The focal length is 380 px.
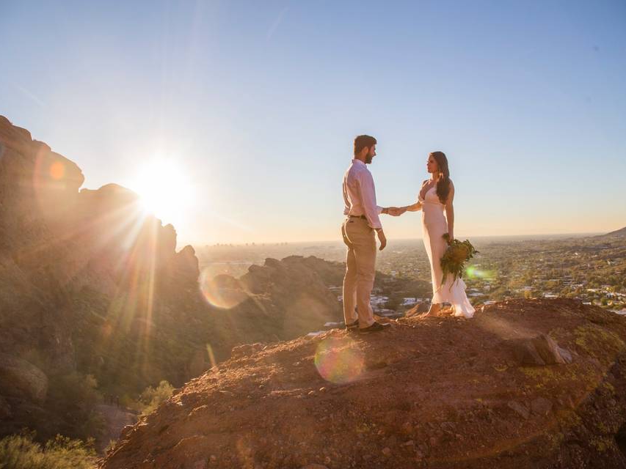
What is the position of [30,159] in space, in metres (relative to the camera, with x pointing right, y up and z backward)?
(-14.45, 3.84, -19.55)

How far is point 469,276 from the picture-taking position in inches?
238

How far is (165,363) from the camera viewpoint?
21961mm

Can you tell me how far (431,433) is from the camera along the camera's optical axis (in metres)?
3.15

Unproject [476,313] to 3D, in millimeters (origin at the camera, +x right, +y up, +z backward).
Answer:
(2359, -1139, -5497)

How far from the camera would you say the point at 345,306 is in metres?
5.19

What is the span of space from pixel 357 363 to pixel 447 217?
2.77 metres

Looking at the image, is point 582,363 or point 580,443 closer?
point 580,443

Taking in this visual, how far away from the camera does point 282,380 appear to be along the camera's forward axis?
14.3 ft

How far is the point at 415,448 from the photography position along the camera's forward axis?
3.05 metres

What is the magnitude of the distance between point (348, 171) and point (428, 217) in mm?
1781

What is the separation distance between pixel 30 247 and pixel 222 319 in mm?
15429

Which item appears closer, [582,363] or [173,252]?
[582,363]

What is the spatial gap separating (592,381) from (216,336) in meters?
26.8

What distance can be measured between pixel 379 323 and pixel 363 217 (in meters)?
1.48

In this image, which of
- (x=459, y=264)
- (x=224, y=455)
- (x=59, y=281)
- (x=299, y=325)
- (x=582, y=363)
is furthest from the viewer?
(x=299, y=325)

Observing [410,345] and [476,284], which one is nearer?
[410,345]

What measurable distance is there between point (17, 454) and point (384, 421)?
7.16 meters

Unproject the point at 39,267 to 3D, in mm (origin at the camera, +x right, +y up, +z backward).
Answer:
(-13290, -1630, -18563)

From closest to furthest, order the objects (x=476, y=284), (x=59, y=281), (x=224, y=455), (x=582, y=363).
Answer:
1. (x=224, y=455)
2. (x=582, y=363)
3. (x=59, y=281)
4. (x=476, y=284)

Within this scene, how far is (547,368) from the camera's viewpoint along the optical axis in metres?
3.79

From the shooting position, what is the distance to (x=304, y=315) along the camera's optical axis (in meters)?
35.2

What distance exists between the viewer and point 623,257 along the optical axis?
47.3m
